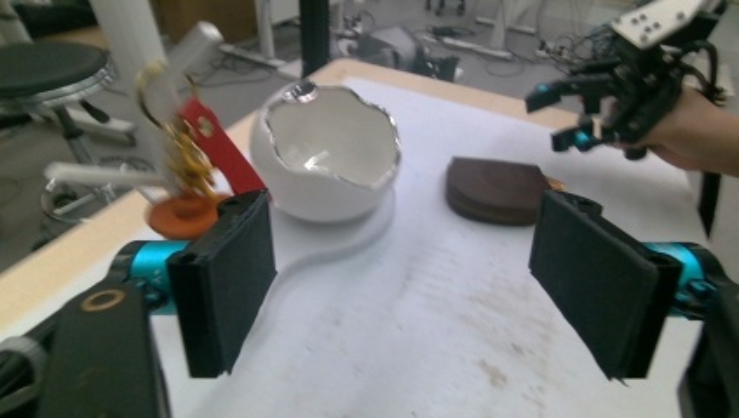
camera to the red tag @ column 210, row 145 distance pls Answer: 7.5 inches
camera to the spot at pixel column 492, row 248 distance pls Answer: 14.2 inches
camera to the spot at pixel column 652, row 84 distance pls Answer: 13.7 inches
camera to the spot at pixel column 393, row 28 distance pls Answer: 78.2 inches
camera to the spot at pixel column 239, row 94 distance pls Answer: 74.6 inches
